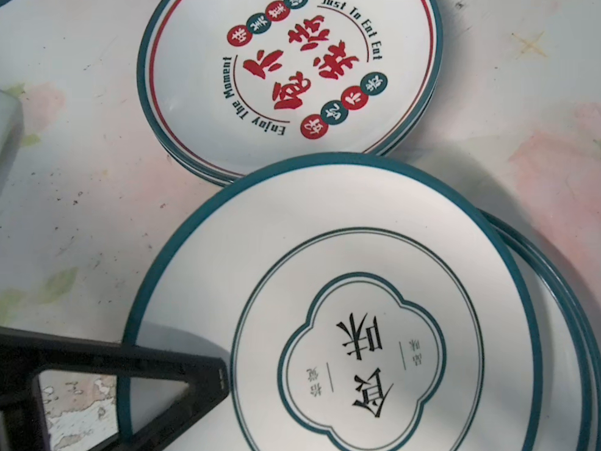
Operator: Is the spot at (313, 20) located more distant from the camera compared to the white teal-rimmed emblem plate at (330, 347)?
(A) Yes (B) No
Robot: (A)
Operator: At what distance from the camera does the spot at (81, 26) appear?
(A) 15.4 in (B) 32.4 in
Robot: (A)
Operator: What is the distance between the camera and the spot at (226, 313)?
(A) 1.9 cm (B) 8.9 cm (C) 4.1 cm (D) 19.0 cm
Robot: (D)
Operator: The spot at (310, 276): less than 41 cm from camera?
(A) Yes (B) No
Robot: (A)
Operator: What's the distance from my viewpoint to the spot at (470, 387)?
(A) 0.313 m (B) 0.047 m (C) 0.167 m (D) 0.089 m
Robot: (C)
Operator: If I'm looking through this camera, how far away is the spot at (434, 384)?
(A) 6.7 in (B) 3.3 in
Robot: (A)
